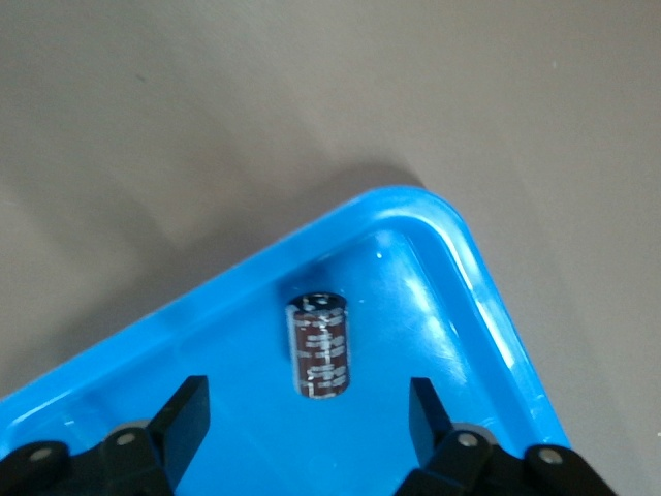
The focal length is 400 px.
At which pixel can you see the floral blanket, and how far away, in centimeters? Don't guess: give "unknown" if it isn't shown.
unknown
